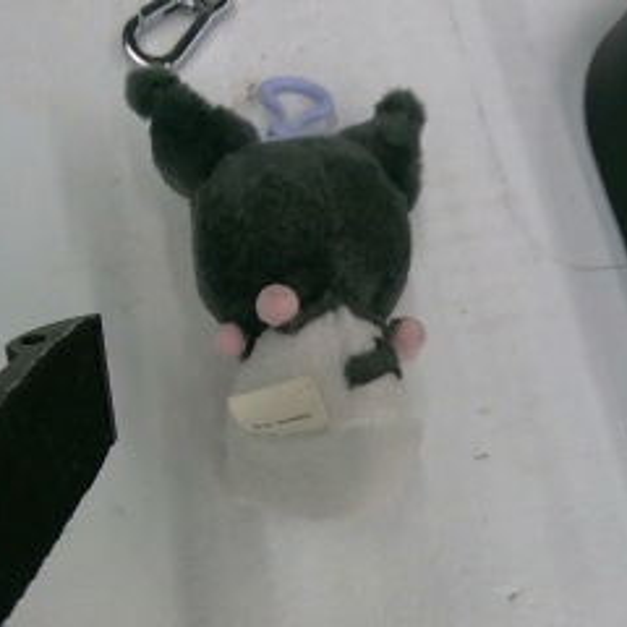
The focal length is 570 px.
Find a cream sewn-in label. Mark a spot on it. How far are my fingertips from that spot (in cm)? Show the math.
Where the fingertips would meet: pixel (358, 345), depth ≈ 11.2 cm
Cream sewn-in label: pixel (278, 411), depth ≈ 11.7 cm
Forward = object depth - fingertip depth = 11.7 - 11.2 = 0.5 cm
Right of the fingertips ≈ -1.6 cm
Down from the fingertips ≈ 1.4 cm
Distance = sqrt(forward^2 + right^2 + down^2) = sqrt(0.5^2 + (-1.6)^2 + 1.4^2) = 2.2 cm
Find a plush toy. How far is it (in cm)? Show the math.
Position in the image: (304, 202)
Edge pixels: (276, 142), (276, 492)
Span in the image = 492 - 142 = 350 px
True span ≈ 8.7 cm
Distance from the camera = focal length * true span / span in the image = 570 * 8.7 / 350 = 14.2 cm
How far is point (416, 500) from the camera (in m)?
0.177
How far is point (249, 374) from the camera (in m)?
0.125
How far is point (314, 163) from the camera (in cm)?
14.4
